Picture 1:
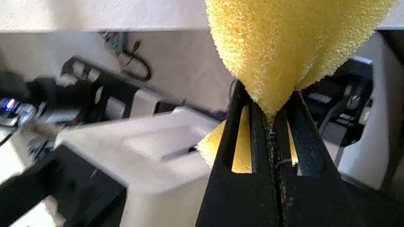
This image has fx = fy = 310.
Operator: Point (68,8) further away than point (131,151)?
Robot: Yes
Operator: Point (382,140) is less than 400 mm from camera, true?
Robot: No
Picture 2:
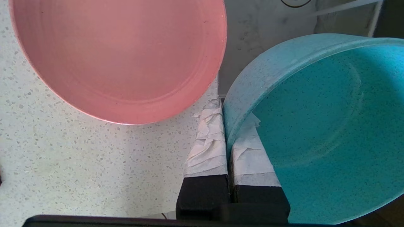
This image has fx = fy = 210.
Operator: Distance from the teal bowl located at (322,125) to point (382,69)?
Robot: Approx. 57 mm
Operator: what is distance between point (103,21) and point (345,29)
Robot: Approx. 589 mm
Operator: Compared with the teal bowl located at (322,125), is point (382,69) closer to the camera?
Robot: Yes
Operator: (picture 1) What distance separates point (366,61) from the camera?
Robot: Approx. 966 mm
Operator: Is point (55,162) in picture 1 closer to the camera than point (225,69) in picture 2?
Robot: Yes
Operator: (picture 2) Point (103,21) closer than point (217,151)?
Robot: No
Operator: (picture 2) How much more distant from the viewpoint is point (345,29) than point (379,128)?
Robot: Approx. 380 mm
